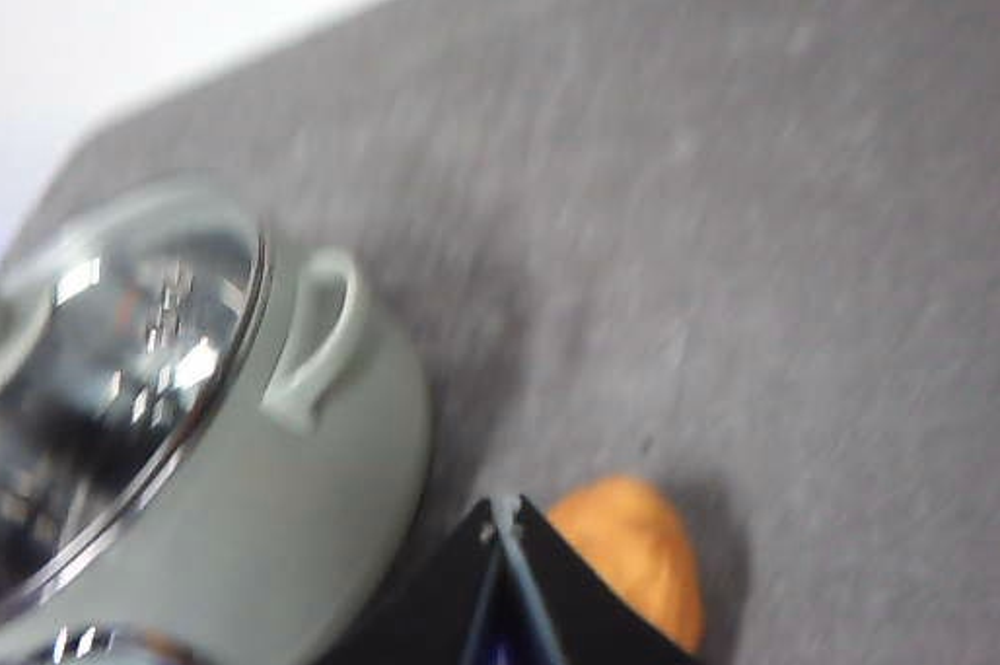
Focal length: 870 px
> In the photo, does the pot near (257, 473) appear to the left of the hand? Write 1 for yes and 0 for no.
1
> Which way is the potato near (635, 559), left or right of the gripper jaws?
right
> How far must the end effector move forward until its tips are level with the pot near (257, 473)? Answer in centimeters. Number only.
17.2
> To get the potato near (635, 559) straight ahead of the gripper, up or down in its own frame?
down
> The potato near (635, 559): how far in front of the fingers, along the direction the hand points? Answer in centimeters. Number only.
13.1
